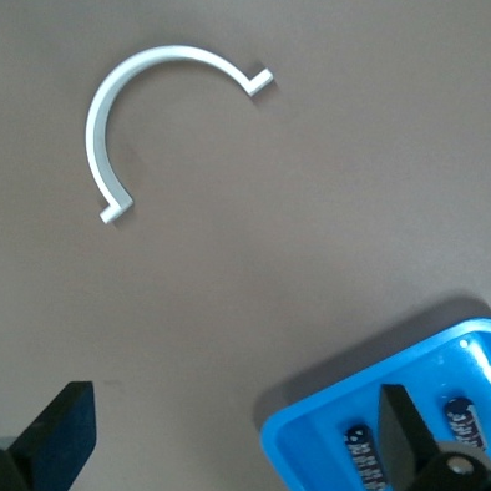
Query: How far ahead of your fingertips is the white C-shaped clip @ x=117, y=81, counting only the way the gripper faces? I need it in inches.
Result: 10.5 inches
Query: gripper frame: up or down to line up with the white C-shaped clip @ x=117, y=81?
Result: up
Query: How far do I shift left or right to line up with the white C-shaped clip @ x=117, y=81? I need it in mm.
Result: left by 119 millimeters
